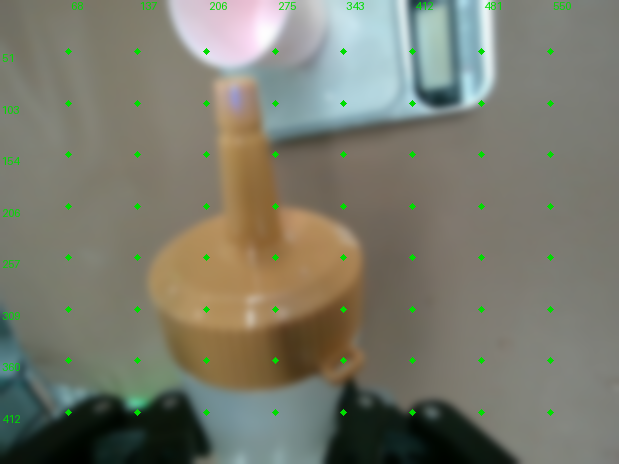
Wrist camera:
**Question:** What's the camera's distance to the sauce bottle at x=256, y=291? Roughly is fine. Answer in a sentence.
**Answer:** It's 0.08 meters away.

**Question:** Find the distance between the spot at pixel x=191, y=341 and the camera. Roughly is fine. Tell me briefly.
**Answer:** Approximately 0.08 meters.

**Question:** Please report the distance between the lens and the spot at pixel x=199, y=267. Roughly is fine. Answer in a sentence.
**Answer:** It's 0.09 meters away.

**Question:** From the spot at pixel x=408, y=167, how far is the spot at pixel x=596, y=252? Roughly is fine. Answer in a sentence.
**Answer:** The distance is about 0.15 meters.

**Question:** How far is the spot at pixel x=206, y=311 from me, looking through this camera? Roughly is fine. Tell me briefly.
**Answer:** 0.08 meters or so.

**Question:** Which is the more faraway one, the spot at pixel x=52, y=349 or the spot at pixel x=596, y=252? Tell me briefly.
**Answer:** The spot at pixel x=52, y=349.

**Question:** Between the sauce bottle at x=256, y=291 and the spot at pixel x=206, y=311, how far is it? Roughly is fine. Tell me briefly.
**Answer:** Best guess: 0.01 meters.

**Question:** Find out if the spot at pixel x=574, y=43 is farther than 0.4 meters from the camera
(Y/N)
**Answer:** N

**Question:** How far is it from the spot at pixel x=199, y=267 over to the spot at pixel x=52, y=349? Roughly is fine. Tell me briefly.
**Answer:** Straight line: 0.64 meters.

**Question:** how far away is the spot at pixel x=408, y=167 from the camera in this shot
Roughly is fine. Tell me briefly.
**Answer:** Close to 0.31 meters.

